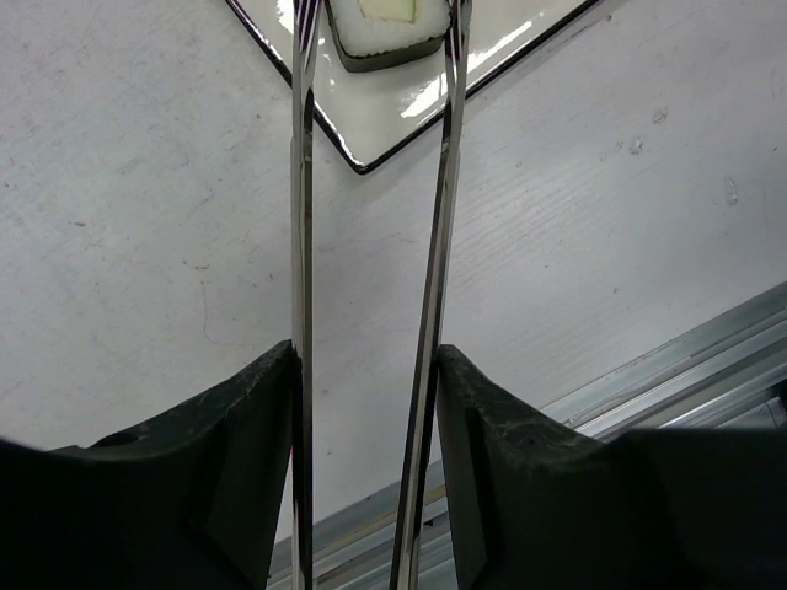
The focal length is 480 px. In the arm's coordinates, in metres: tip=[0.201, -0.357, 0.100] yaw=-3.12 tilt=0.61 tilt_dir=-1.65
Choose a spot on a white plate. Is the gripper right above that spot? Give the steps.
White plate: at (373, 113)
Spot straight below the gripper: (362, 283)
Offset right in the picture ≈ 0.006 m
Offset up in the picture ≈ 0.077 m
Picture right, in the arm's axes = (cos(yaw), sin(yaw)) = (cos(-3.12), sin(-3.12)) = (-1.000, -0.022)
Picture up, in the arm's axes = (-sin(yaw), cos(yaw)) = (0.022, -1.000)
Move = offset right × picture right + offset up × picture up = 0.006 × (-1.000, -0.022) + 0.077 × (0.022, -1.000) = (-0.004, -0.077) m
New position = tip + move = (0.201, -0.357) + (-0.004, -0.077) = (0.197, -0.434) m
Distance to move = √((-0.004)² + (-0.077)²) = 0.077 m
Lined up (within 0.02 m)? 0.077 ≥ 0.02, so no
